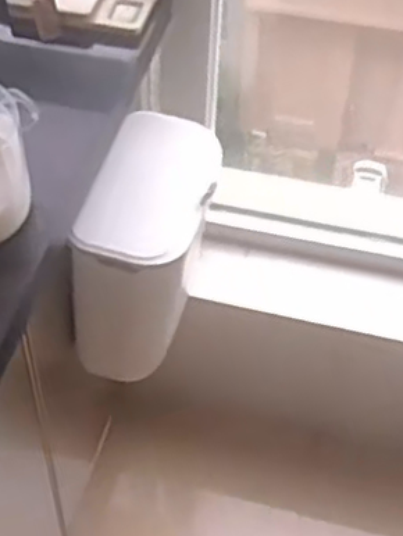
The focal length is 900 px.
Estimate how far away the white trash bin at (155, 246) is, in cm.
117.1
